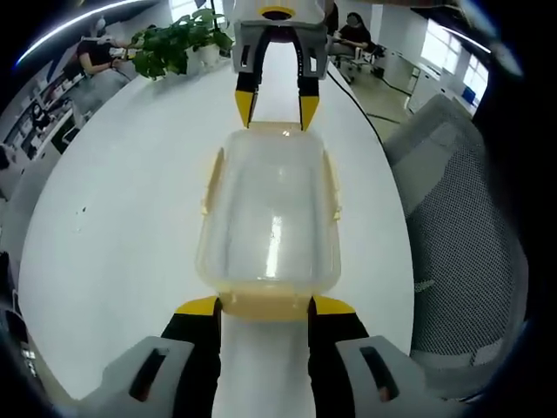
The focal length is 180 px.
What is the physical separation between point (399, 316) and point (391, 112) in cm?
274.1

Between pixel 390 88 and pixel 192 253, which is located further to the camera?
pixel 390 88

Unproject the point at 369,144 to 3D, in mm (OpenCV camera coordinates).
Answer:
(182, -126, 297)

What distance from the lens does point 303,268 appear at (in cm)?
18.1

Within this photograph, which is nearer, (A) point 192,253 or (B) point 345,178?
(A) point 192,253

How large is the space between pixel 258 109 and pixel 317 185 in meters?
0.233

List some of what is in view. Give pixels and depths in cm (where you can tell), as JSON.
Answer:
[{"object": "grey mesh chair", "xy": [461, 219]}, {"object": "round white table", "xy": [122, 201], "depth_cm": 24.3}, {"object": "clear plastic container", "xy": [268, 209]}, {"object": "potted plant", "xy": [178, 43]}]

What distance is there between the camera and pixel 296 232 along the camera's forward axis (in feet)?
0.653

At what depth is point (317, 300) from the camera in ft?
0.331

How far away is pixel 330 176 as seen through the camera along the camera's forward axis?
225 mm

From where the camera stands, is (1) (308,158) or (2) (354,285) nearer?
(2) (354,285)

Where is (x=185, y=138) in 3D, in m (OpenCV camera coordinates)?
(-0.167, -0.138, 0.307)

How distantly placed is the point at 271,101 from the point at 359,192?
0.279 meters

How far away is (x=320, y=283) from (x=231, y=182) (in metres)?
0.159

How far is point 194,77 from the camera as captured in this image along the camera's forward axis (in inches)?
19.41

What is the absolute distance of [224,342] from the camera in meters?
0.154

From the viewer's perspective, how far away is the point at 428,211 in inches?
8.30

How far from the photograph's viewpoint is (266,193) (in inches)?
8.67
